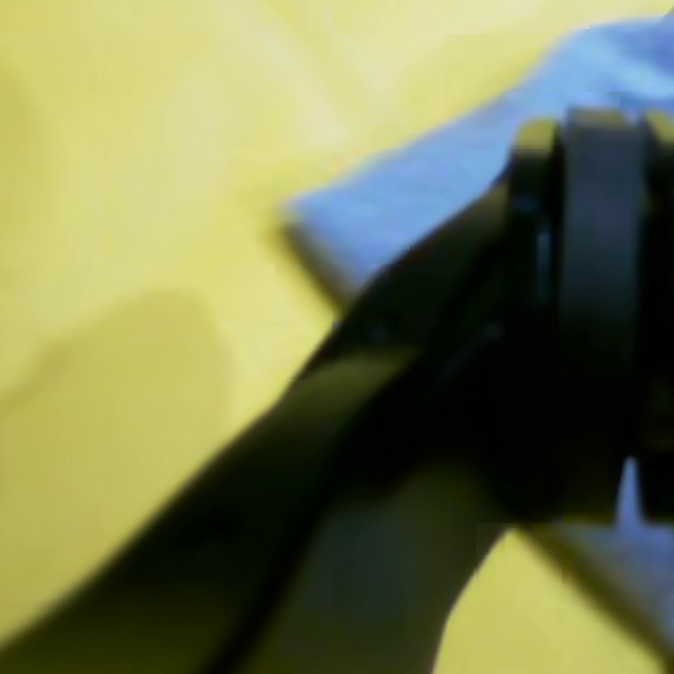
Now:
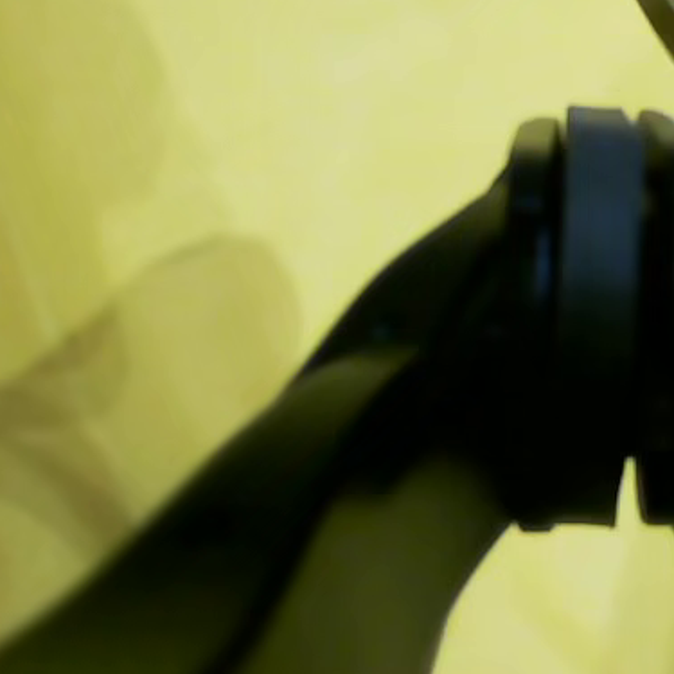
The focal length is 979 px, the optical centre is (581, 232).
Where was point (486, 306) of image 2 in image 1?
on the gripper
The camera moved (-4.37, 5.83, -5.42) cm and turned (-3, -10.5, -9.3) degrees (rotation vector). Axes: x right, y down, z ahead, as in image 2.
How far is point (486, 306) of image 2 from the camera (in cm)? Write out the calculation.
Same point in image 1: it moves with the camera, so can't triangulate
Depth by eye ≈ 9.3 cm
